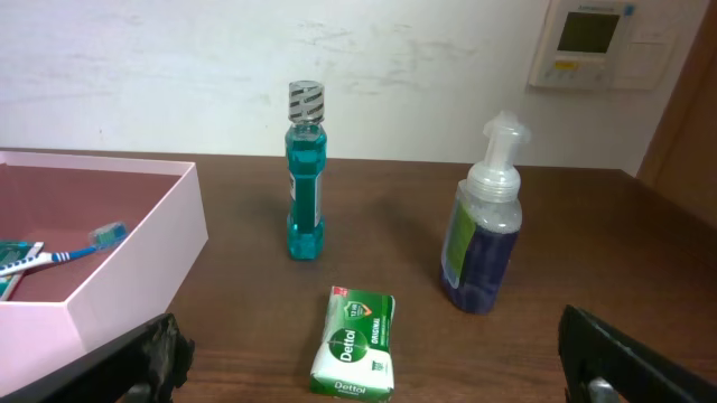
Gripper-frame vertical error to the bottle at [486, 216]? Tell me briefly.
The gripper should go 2.5 in down.

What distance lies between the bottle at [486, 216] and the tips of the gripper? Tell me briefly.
Around 9.0 in to the bottle at [486, 216].

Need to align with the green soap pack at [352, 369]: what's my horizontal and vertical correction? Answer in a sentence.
0.1 in to the left and 5.2 in down should do it.

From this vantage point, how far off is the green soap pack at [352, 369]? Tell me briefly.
Roughly 9.5 in.

